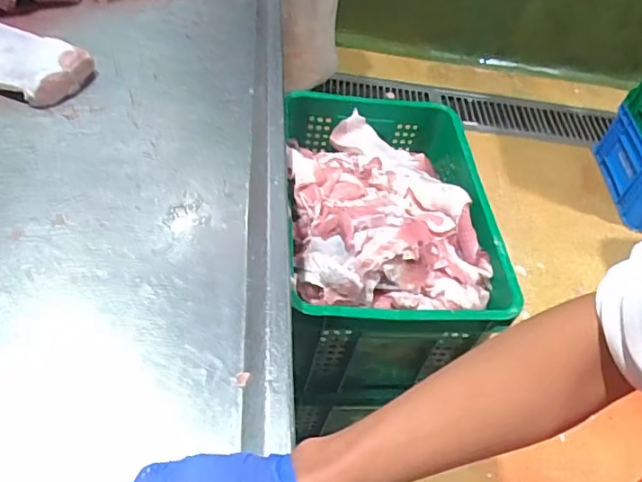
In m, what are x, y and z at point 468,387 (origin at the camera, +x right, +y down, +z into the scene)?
(0.106, 0.105, 0.395)

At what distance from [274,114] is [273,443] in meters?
0.550

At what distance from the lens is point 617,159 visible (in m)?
2.340

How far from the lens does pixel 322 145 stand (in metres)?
1.182

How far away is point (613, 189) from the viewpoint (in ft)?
7.571

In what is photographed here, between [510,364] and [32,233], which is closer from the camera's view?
[510,364]

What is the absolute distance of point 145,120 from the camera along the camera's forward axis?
0.882m

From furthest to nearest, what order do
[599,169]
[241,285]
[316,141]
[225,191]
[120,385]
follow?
[599,169] → [316,141] → [225,191] → [241,285] → [120,385]

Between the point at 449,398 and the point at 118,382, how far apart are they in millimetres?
373

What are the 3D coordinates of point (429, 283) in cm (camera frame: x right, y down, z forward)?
(17.7, 7.0, 89.9)

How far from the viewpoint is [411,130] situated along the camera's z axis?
1.173 m

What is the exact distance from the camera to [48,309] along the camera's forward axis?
637 millimetres

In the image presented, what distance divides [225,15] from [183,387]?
82.9 centimetres

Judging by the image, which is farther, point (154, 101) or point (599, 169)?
point (599, 169)

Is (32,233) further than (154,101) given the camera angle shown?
No

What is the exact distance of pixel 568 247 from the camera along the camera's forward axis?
2.045 metres

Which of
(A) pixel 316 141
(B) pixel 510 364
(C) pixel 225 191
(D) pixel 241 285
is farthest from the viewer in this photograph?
(A) pixel 316 141

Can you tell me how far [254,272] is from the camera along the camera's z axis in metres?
0.679

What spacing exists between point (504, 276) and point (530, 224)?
1330mm

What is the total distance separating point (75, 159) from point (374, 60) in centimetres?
216.7

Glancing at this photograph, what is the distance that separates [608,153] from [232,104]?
2.088m

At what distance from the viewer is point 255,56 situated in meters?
1.011

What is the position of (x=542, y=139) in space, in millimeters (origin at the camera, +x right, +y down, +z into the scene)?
(1044, -476, 2596)
